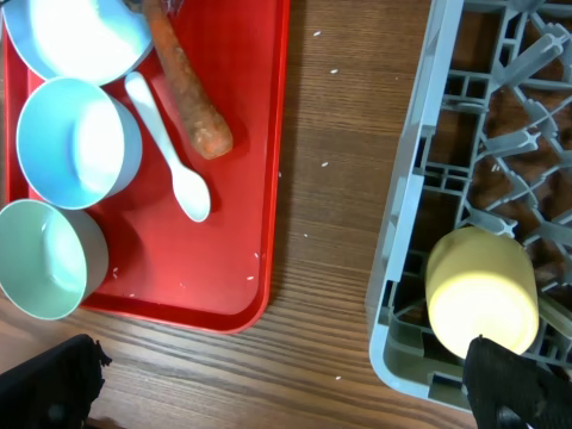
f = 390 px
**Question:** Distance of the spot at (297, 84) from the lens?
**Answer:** It's 0.339 metres away.

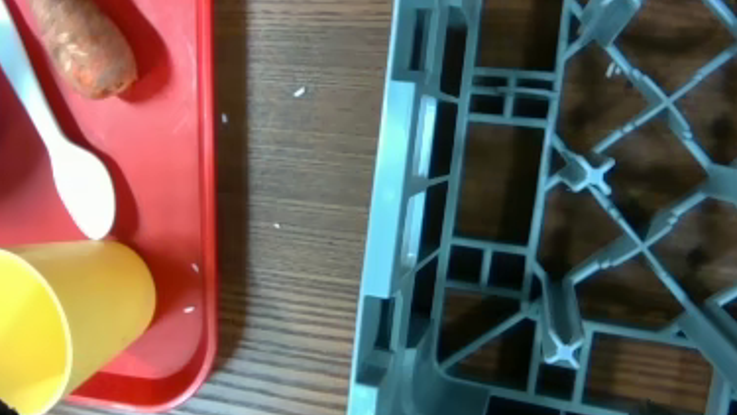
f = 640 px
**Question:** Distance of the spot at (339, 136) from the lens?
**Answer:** It's 0.300 metres away.

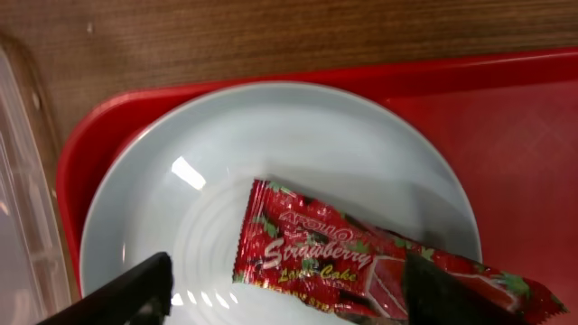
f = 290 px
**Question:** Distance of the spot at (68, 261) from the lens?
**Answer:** It's 0.153 metres away.

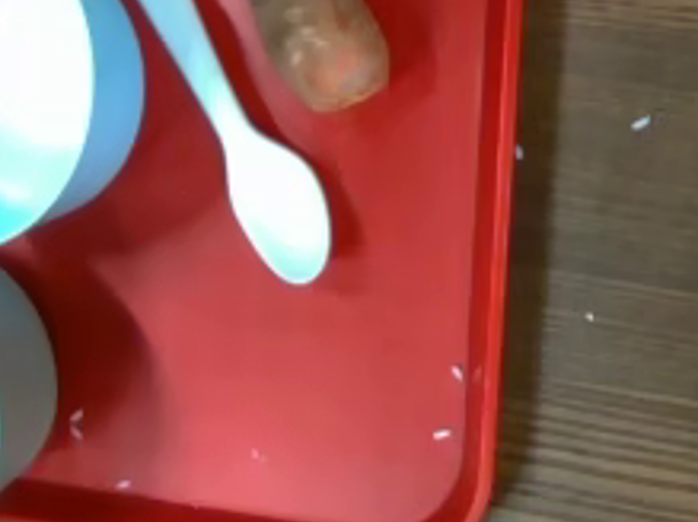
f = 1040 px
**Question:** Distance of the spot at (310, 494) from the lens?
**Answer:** It's 0.382 metres away.

